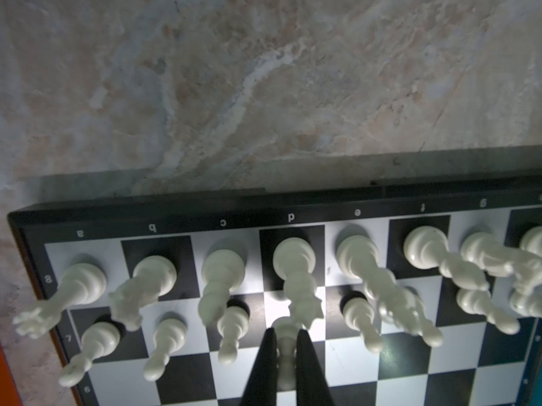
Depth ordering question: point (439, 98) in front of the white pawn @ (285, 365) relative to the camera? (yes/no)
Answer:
No.
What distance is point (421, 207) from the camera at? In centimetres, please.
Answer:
About 10.6 centimetres.
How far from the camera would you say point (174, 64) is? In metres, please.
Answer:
About 0.107 metres.
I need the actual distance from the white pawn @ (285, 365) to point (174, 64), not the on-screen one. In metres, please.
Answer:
About 0.126 metres.
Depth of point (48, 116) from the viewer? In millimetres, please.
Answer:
About 112 millimetres.
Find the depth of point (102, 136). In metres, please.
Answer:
About 0.114 metres.
